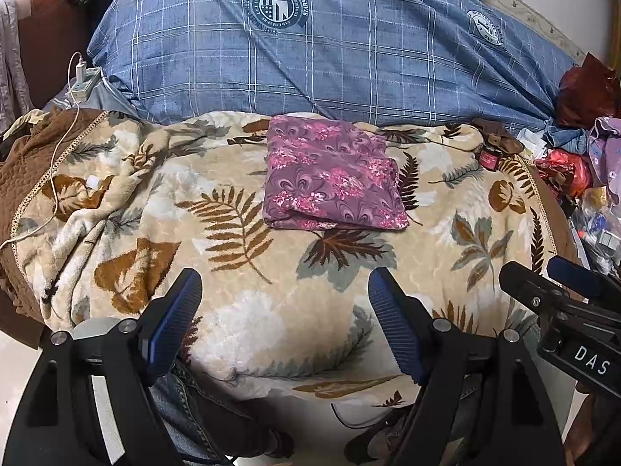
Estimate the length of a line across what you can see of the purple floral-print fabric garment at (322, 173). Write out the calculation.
Physical size: about 21.7 cm
Edges: (268, 171), (397, 178)
Size in pixels = sqrt((397 - 268)^2 + (178 - 171)^2) = 129 px
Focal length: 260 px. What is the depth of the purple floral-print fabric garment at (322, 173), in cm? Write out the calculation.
Depth = focal length * physical size / size in pixels = 260 * 21.7 / 129 = 43.7 cm
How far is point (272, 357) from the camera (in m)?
0.251
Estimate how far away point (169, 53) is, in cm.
56.5
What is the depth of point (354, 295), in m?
0.299
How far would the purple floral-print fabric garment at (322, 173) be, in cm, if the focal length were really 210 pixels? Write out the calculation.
Depth = focal length * physical size / size in pixels = 210 * 21.7 / 129 = 35.3 cm
